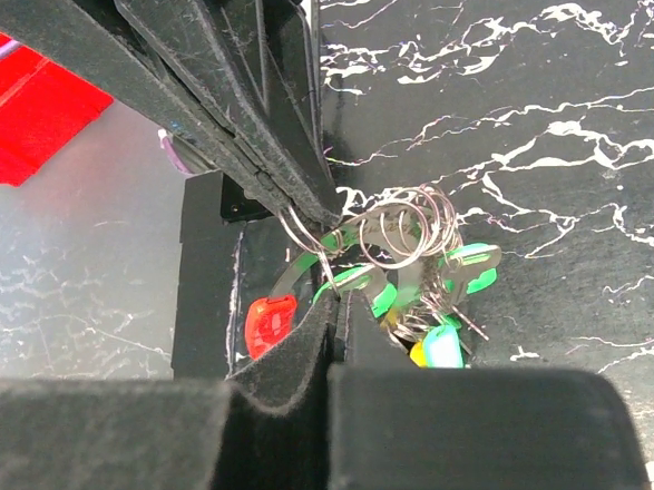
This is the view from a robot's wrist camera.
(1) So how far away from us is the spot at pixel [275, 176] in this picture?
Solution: 5.3 in
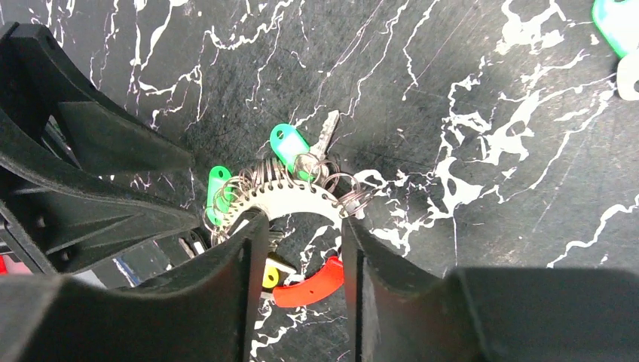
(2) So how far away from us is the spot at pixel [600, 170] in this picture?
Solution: 5.9 in
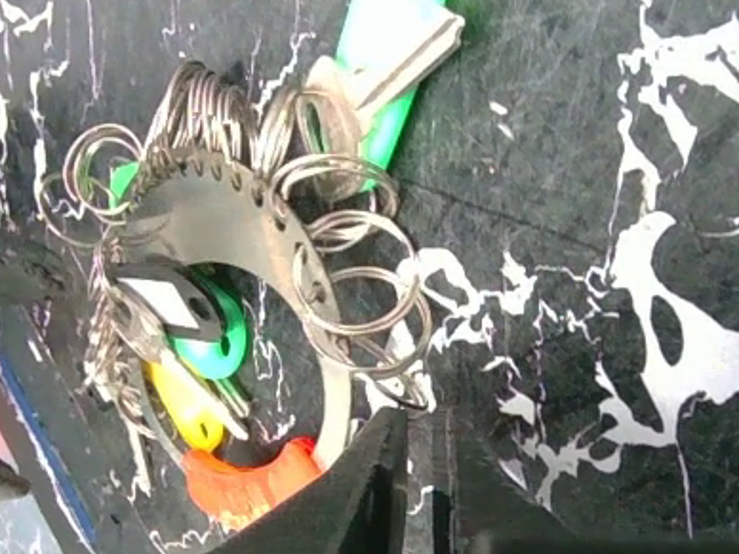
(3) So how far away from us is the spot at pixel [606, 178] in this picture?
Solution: 4.6 in
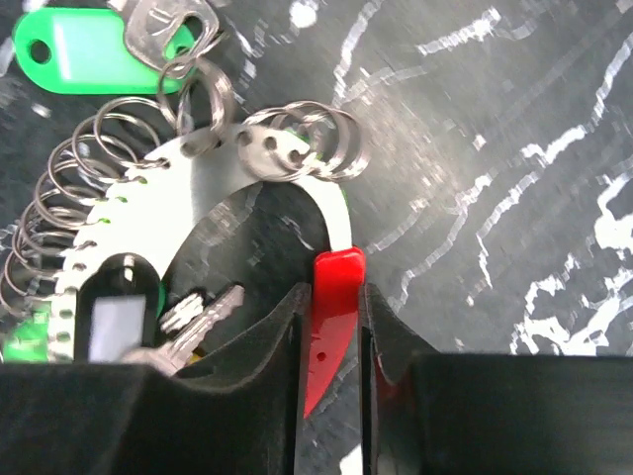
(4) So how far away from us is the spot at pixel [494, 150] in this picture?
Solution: 5.6 in
